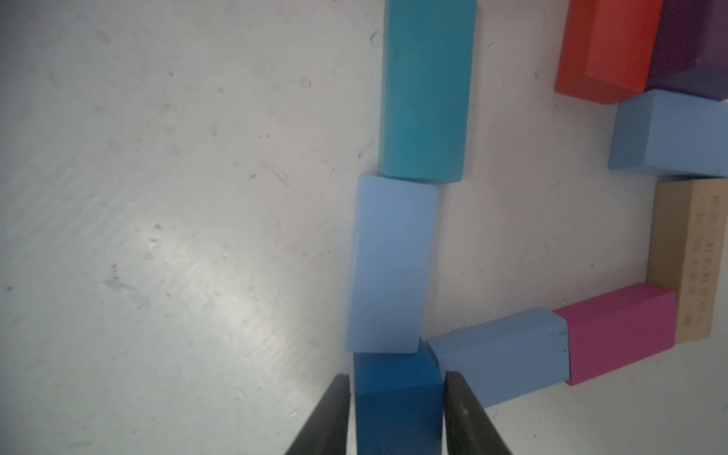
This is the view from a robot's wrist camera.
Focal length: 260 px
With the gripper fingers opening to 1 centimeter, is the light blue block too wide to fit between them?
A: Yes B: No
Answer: A
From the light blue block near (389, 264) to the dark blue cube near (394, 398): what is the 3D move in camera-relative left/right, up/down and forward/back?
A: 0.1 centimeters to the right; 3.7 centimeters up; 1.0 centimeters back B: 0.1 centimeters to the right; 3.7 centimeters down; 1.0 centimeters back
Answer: B
